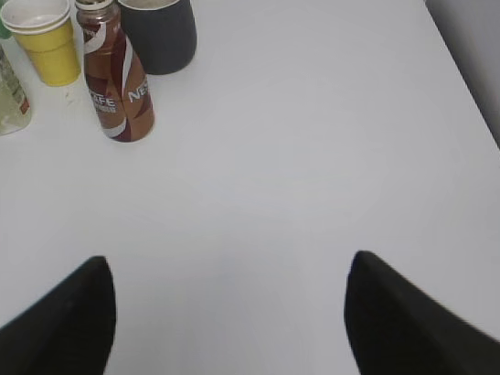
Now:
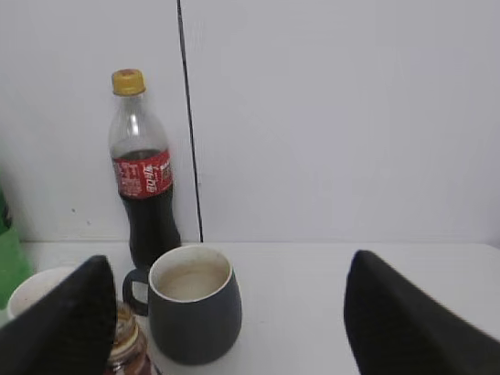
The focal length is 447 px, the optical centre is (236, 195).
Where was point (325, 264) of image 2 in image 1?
[268, 9]
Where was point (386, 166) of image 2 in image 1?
out of view
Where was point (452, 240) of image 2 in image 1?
out of view
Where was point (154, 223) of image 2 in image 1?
out of view
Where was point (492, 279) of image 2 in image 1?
[401, 16]
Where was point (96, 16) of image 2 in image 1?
out of view
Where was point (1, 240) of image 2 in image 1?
out of view
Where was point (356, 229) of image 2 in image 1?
out of view
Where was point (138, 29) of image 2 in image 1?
out of view
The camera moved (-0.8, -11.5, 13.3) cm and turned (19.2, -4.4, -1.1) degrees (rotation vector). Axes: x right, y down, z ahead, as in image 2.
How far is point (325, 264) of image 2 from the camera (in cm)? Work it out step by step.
Match in image 1: (268, 9)
Lens distortion: small
Corrected for the turn = (268, 9) rotated by (-19.2, 4.4, 1.1) degrees = (301, 169)
Disparity in y = 169 - 264 = -95 px
Pixels from centre = 169 - 195 = -26 px
Depth = (focal length * move down - pixels from centre * move ahead) / disparity = (447 * (-11.5) - (-26) * 13.3) / (-95) = (-5140.5 - (-345.8)) / (-95) = -4794.7 / (-95) = 50.5 cm
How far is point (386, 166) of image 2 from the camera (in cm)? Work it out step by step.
Match in image 1: out of view, so can't triangulate
Depth by eye ~ 49.2 cm
